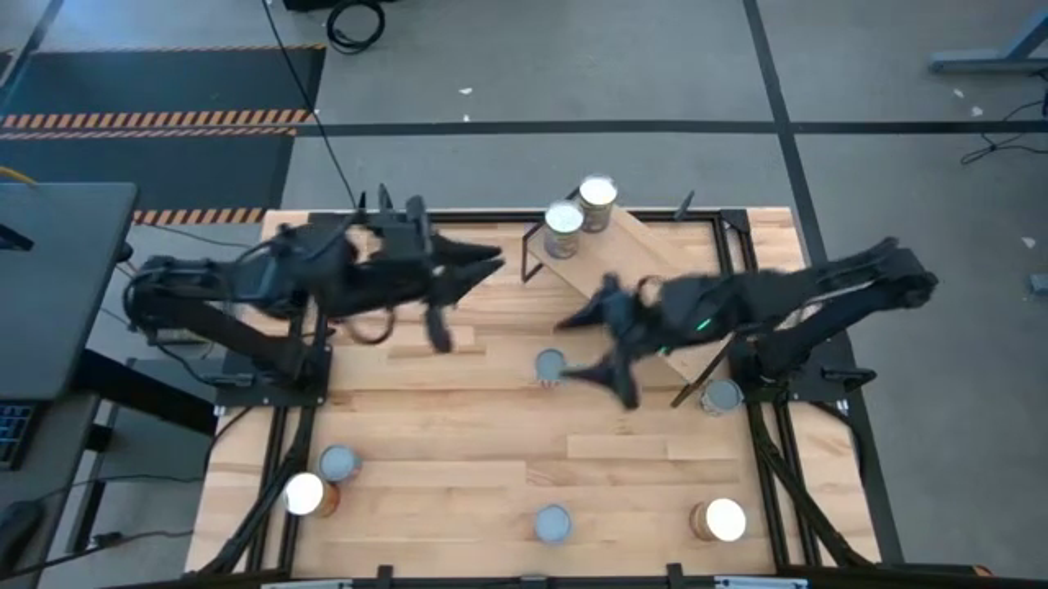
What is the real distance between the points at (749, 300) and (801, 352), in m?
0.344
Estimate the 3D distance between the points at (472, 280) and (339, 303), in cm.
14.6
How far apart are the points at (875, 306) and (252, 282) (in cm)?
80.8
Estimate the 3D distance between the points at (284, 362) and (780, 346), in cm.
84.6
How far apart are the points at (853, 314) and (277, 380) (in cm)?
93.1
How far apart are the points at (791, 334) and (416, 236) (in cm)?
64.9
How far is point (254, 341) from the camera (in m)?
0.844
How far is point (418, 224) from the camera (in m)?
0.616
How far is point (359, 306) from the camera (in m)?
0.574
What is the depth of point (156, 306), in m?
0.652
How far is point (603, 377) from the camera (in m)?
0.634
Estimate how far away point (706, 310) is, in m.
0.557
